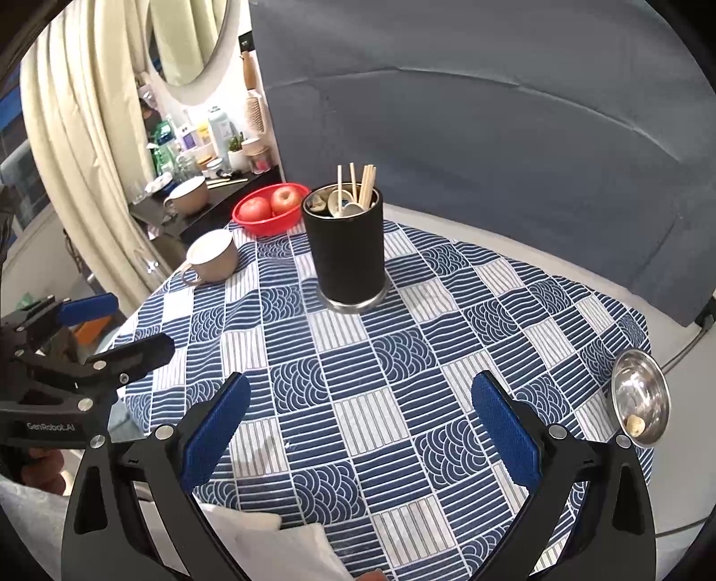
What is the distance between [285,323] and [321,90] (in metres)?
0.490

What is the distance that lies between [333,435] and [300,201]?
1.539 ft

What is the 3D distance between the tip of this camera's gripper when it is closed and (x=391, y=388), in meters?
0.224

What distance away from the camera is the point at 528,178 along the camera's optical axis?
38.9 cm

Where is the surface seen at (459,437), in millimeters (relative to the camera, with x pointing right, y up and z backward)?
(121, -167, -281)

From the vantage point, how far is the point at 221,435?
0.275 ft

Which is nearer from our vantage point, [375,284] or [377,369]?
[377,369]

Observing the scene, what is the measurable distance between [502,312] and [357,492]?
0.333 meters

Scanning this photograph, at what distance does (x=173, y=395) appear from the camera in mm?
336

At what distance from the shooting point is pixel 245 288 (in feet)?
1.545

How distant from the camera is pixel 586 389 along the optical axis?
28.7 cm

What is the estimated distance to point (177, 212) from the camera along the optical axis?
593mm

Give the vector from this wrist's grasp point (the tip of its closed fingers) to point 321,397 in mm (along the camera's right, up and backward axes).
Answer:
(-47, -91, -204)

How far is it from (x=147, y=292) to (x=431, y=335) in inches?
47.32

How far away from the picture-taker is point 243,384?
0.108m

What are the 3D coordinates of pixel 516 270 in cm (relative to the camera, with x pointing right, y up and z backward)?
(29.3, 5.0, -45.0)

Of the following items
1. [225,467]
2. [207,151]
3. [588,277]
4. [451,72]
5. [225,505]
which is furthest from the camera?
[207,151]

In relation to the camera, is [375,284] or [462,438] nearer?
[462,438]

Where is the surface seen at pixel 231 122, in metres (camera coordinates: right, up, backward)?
(-0.384, 0.529, -0.648)

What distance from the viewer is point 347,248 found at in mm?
340

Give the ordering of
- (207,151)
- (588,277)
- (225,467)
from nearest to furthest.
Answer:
(225,467)
(588,277)
(207,151)

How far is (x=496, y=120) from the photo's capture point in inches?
13.75

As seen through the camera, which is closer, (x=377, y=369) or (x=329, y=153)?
(x=377, y=369)

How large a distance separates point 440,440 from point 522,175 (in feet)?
1.468

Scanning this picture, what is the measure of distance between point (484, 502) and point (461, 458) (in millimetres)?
65

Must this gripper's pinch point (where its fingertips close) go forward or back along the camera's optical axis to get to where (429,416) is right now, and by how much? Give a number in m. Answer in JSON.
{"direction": "forward", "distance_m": 0.175}

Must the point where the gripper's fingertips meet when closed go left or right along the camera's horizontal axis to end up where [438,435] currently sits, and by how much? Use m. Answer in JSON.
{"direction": "right", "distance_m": 0.094}
